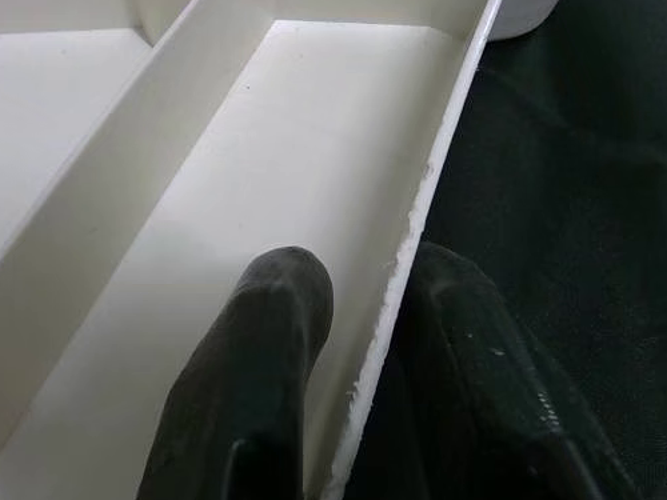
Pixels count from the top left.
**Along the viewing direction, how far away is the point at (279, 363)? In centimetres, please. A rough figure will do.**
About 6 cm.

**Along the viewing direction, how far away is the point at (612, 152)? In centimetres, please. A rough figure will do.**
About 15 cm.

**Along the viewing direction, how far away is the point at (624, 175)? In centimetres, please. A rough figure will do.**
About 15 cm.

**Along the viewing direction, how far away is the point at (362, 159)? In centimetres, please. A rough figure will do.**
About 15 cm.

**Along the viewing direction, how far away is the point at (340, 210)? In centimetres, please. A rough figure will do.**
About 15 cm.

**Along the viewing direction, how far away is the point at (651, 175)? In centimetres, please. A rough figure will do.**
About 15 cm.

